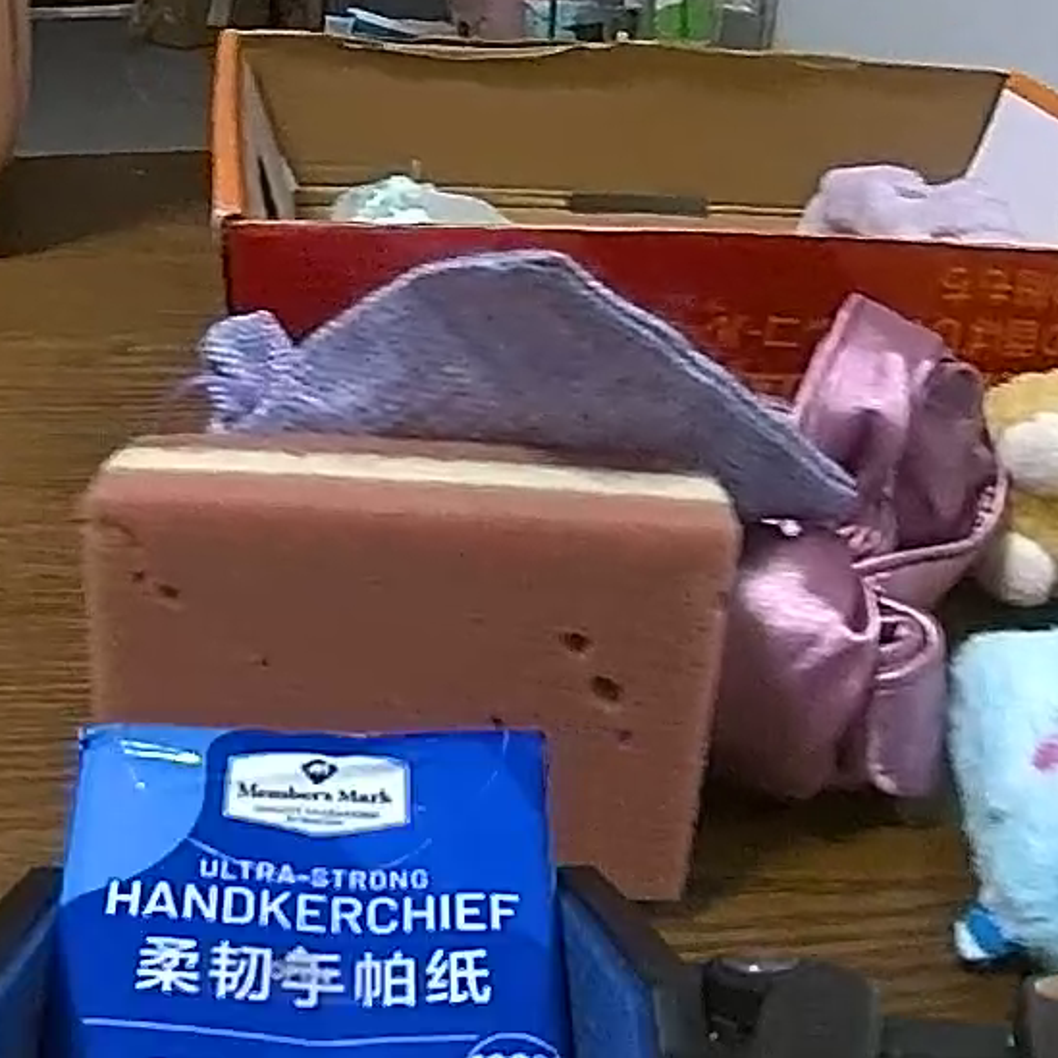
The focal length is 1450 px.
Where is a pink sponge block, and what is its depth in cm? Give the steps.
Location: (266, 584)
Opposite edges: (87, 594), (713, 694)
Span in the image = √((713 - 87)² + (694 - 594)²) = 634 px
Physical span ≈ 9.9 cm
Depth = focal length × physical span / span in the image = 1450 × 9.9 / 634 = 22.6 cm
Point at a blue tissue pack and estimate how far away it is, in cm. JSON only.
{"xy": [299, 1055], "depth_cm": 12.8}
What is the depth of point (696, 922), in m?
0.24
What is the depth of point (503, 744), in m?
0.16
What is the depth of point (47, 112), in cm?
341.7
